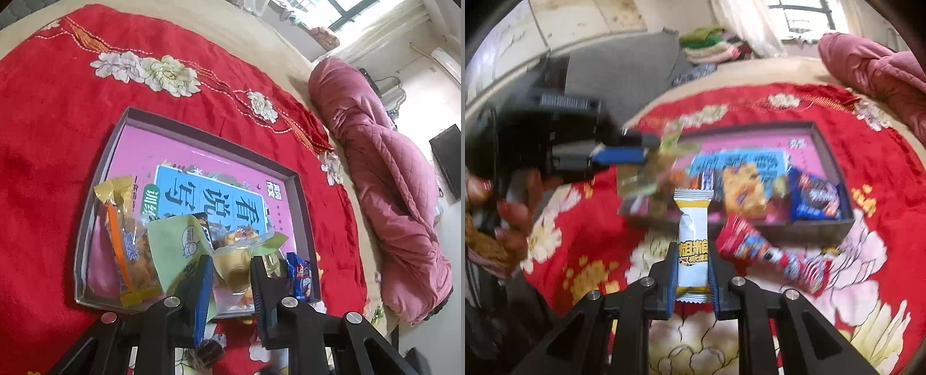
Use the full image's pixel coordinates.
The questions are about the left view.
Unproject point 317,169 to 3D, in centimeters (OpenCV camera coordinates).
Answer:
(21.2, -4.7, 48.7)

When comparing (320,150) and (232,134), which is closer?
(232,134)

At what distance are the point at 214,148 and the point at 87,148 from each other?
6.94 inches

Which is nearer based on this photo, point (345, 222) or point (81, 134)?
point (81, 134)

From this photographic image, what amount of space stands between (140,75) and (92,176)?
208 mm

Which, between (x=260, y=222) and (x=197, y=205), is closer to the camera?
(x=197, y=205)

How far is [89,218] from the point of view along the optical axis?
15.9 cm

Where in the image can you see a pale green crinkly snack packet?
[183,247]

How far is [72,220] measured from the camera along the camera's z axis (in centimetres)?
15.9

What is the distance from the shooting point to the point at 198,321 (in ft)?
0.225

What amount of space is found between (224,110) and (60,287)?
0.362 meters

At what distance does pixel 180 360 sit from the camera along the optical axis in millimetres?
152

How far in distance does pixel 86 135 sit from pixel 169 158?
0.367 feet

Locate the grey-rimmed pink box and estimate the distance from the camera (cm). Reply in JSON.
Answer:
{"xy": [301, 209], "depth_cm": 33.9}

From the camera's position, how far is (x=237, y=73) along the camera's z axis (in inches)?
18.69

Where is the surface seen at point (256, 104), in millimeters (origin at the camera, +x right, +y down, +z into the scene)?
(58, -187, 446)

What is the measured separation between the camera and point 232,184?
30.3 centimetres

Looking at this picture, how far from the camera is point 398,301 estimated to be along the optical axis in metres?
0.415

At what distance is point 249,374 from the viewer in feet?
0.566
